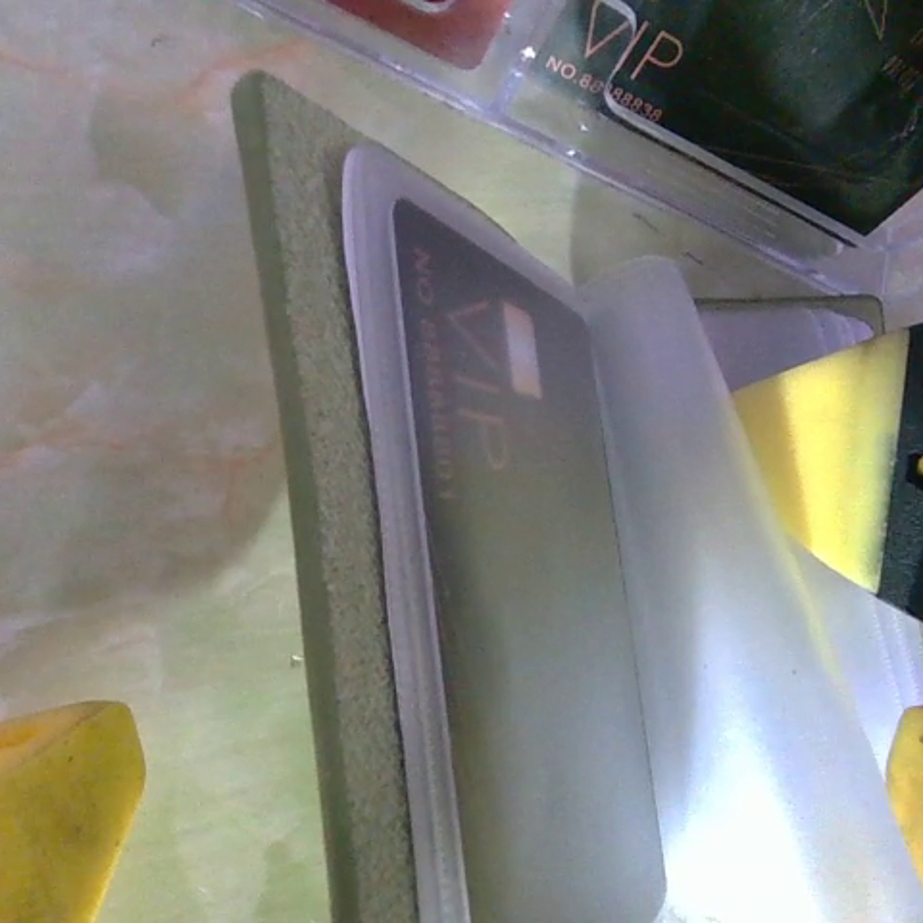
### the dark VIP card at <843, 100> relative to the jaws, all three axes please
(in inches) Round it.
right 2 / up 2 / forward 3

